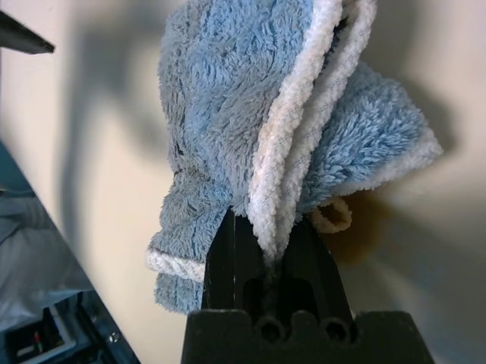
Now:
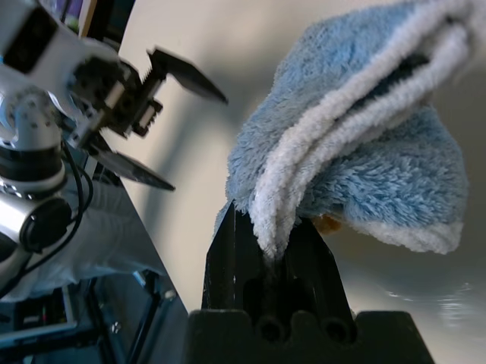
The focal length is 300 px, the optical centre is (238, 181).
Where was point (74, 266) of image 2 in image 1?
[24, 298]
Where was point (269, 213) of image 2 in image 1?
moved
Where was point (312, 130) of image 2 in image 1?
moved
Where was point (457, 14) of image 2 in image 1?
moved
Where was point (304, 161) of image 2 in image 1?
moved
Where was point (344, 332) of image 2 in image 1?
on the gripper
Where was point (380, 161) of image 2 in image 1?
moved
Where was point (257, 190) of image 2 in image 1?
moved
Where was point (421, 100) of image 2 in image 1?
on the gripper
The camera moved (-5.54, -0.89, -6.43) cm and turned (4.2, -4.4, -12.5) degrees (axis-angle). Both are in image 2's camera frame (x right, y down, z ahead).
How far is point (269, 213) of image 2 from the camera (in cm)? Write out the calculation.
Match in image 1: it moved, so can't triangulate
Depth ~ 9.0 cm
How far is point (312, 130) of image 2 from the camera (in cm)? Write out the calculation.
Match in image 1: it moved, so can't triangulate
Depth ~ 9.0 cm
